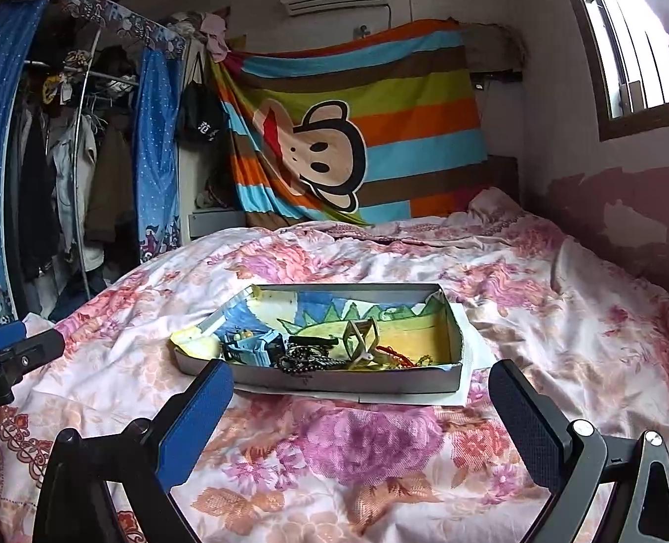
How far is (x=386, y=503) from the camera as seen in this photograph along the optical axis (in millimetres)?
169

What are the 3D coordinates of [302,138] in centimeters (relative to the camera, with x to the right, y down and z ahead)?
(-19.4, -76.4, 162.8)

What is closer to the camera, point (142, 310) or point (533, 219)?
point (142, 310)

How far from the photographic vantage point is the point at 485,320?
1.451 feet

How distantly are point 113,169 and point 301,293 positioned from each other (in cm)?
105.6

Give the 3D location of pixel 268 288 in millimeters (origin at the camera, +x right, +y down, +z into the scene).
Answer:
(-123, 32, 558)

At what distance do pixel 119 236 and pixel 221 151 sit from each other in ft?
2.589

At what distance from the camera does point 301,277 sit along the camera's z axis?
2.536 feet

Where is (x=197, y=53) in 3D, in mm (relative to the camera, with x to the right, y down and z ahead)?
(-828, -1263, 1293)

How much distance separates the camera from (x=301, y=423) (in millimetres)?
247

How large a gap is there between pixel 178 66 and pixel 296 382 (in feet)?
5.408

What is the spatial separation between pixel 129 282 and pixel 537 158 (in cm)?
195.2

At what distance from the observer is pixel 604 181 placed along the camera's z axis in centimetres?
77.7

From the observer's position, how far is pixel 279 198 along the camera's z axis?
150.7 cm

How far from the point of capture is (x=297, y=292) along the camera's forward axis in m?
0.548

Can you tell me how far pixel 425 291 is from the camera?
492 mm

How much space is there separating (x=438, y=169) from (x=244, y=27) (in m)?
1.980

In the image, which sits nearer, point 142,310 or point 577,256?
point 142,310

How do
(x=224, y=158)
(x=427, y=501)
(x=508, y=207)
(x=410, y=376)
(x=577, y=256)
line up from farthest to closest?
(x=224, y=158) → (x=508, y=207) → (x=577, y=256) → (x=410, y=376) → (x=427, y=501)

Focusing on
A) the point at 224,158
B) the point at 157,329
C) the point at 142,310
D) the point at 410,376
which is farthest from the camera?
the point at 224,158

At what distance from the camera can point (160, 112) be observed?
1086 millimetres

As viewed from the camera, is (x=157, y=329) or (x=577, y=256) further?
(x=577, y=256)

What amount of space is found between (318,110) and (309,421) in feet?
5.471
